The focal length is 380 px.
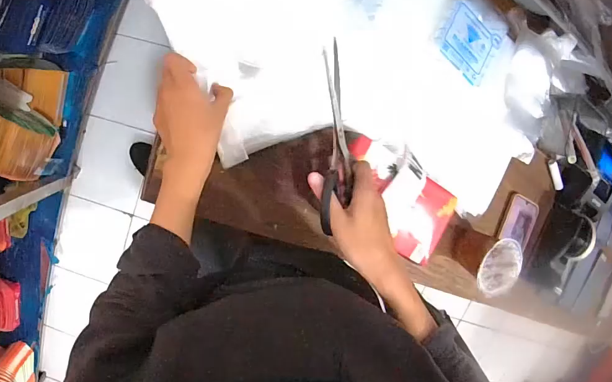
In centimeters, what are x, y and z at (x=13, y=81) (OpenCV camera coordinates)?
(-84.2, -36.4, 86.4)

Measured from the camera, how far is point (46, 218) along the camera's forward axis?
106.9 cm

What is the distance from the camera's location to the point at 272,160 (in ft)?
1.69

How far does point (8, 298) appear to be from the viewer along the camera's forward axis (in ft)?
3.32

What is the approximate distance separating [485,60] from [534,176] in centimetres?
24.9

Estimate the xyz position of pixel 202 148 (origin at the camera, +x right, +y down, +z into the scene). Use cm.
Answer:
(-11.0, -4.7, 39.9)

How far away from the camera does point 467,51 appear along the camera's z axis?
510mm

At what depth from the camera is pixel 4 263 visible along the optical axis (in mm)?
1032

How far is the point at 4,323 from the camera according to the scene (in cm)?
99.7

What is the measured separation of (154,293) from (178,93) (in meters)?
0.22

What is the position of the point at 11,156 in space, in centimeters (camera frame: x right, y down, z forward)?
(-84.3, -12.9, 86.9)

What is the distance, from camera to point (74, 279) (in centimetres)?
122.6

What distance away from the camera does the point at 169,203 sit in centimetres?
38.4

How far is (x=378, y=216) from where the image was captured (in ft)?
1.30

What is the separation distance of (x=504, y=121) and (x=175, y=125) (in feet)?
1.59
